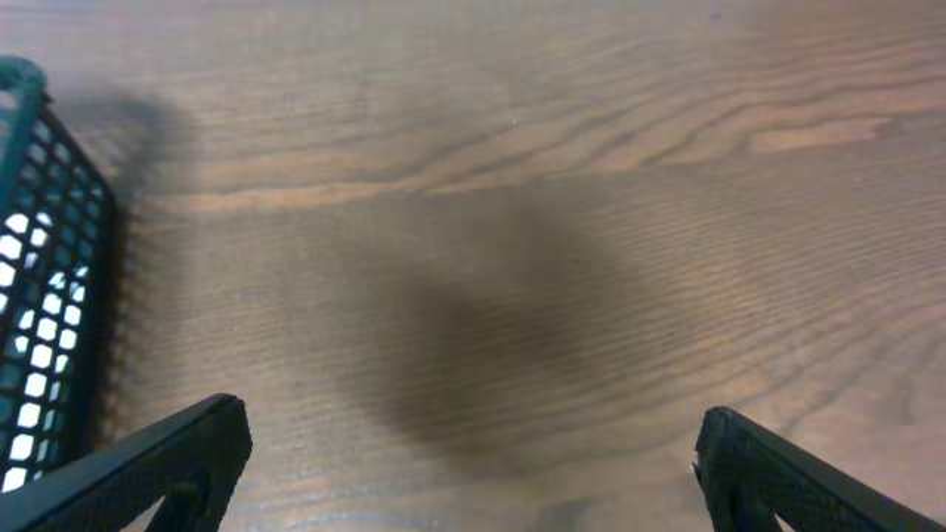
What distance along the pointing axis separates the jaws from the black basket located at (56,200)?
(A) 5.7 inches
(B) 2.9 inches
(A) 5.7 inches
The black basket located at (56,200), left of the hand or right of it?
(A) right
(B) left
(B) left
